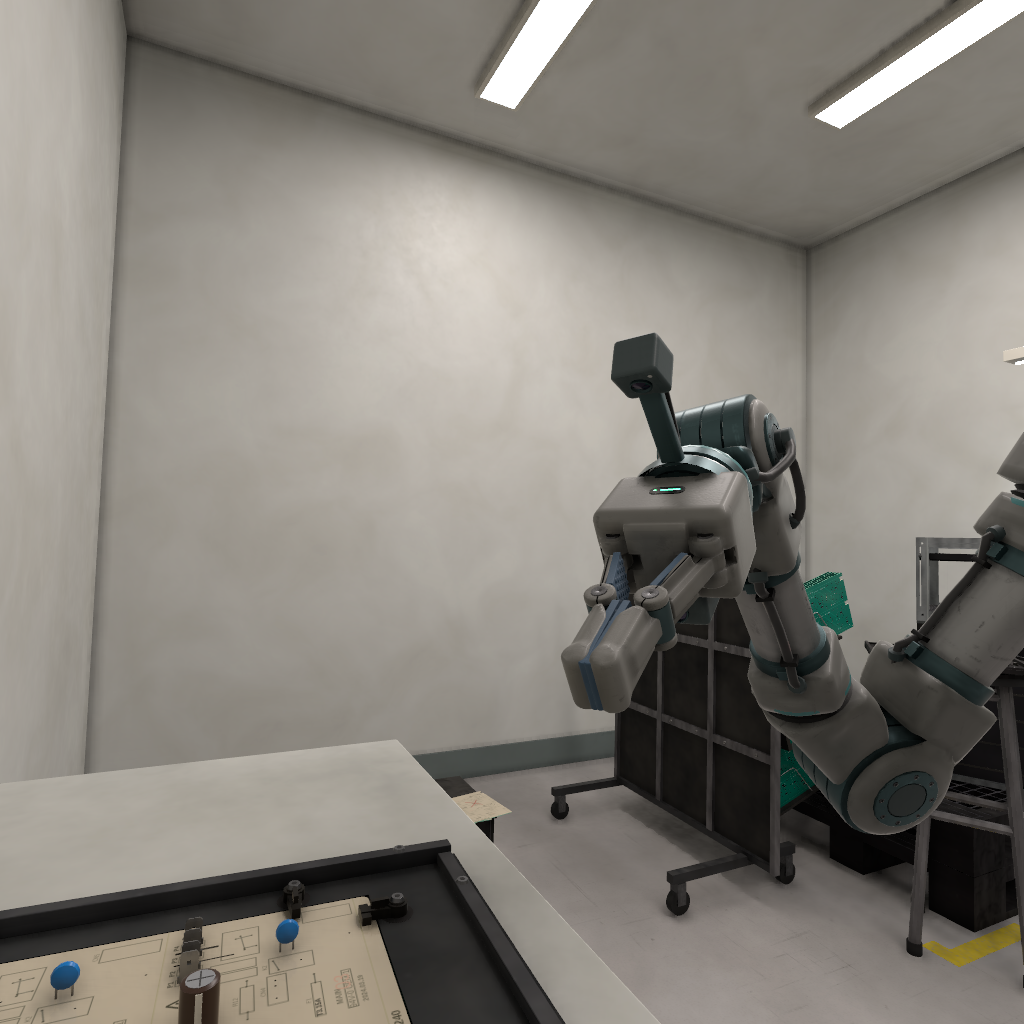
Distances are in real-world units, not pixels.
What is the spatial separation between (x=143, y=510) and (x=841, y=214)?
3.479 meters

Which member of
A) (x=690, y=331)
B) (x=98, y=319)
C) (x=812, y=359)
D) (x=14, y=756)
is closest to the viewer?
(x=14, y=756)

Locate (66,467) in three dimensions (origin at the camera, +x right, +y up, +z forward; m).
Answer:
(-1.123, 0.112, 1.602)

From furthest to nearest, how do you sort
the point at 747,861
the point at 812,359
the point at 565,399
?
the point at 812,359 > the point at 565,399 > the point at 747,861

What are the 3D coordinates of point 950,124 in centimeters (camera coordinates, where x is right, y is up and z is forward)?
(175.6, 155.2, 254.5)

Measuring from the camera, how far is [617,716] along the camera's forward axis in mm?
2387

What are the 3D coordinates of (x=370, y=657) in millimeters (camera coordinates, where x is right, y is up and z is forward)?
(-554, -570, 2490)

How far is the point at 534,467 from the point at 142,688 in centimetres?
171.0

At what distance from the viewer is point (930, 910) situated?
1.750 m

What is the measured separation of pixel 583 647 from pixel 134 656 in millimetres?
2339

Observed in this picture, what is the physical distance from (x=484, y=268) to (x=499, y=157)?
0.516 meters

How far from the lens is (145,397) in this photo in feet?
7.171

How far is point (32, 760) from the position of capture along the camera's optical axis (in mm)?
1411

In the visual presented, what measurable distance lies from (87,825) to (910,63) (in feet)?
9.711

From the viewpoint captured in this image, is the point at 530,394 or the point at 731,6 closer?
the point at 731,6

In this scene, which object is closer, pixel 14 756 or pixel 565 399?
pixel 14 756

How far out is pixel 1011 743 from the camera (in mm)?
1499

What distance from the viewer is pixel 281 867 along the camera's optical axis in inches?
12.28

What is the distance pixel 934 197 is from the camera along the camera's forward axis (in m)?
2.999

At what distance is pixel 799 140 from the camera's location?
2.669 m

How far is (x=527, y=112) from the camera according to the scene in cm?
254.0

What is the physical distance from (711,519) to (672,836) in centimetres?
220.2

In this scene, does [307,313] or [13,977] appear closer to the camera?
[13,977]
